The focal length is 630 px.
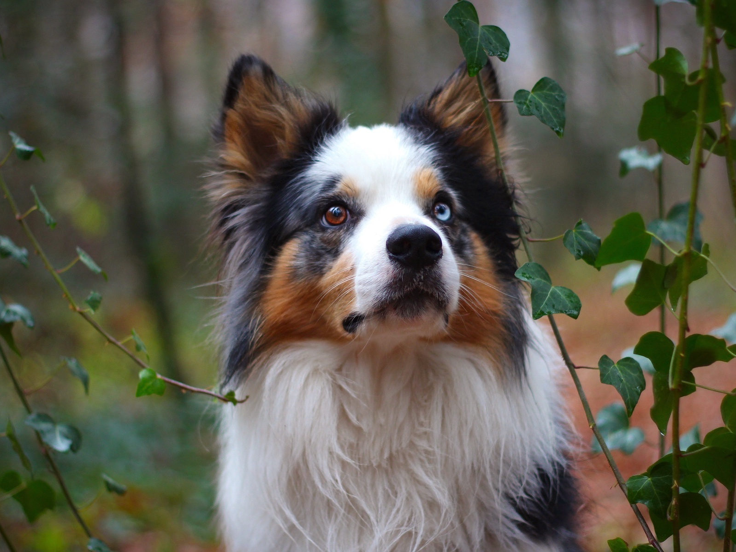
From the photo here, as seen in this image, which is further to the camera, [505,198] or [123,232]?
[123,232]

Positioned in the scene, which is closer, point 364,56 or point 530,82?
point 364,56

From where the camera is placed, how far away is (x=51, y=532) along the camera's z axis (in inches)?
138

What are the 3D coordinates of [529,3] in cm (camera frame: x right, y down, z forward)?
(173, -292, 669)

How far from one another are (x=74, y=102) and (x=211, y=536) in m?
3.46

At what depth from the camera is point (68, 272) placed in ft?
17.0

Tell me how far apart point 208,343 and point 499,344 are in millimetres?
1316

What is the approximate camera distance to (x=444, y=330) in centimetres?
227

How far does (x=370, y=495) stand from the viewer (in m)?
2.38

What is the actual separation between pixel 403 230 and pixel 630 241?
71cm

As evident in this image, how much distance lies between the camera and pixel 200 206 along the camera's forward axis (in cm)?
620

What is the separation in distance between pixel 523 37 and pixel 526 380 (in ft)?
18.2

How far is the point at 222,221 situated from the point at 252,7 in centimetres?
391

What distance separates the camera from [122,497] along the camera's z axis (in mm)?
4629

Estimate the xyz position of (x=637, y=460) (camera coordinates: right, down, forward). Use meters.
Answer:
(2.23, 1.52, 5.12)

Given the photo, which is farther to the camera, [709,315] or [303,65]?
[709,315]

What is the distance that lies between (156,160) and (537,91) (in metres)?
5.04

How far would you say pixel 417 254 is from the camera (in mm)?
2053

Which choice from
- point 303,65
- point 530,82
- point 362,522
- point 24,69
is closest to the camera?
point 362,522

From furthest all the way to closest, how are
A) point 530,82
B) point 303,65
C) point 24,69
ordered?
point 530,82
point 303,65
point 24,69

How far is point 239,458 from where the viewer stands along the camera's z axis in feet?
8.49

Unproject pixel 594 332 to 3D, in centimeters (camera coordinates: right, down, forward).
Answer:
(332, 83, 911)

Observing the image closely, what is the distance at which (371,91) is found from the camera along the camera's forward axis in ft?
18.5
